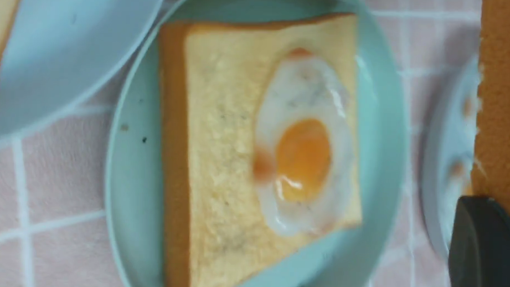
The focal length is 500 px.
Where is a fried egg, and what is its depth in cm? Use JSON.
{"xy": [299, 148], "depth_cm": 22.3}
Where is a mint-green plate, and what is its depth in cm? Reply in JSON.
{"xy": [128, 170], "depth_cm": 19.4}
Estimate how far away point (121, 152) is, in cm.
19.3
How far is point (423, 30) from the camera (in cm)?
37.5
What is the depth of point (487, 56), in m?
0.11
